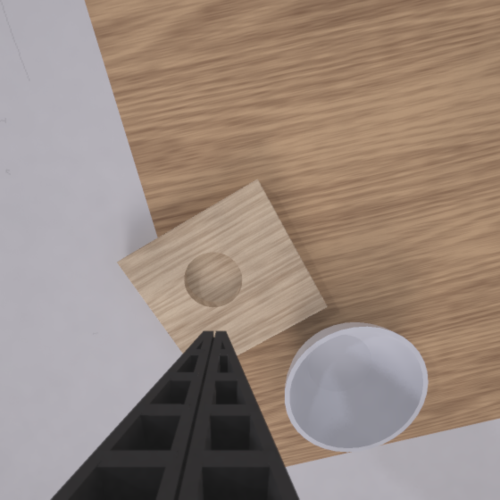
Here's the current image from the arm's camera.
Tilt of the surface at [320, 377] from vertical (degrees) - 90 degrees
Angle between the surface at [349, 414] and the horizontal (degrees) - 55 degrees
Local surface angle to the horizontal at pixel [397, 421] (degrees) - 77 degrees
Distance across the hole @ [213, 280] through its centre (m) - 0.035m
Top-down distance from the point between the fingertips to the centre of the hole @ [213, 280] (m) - 0.007m
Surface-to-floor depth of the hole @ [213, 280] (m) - 0.008m
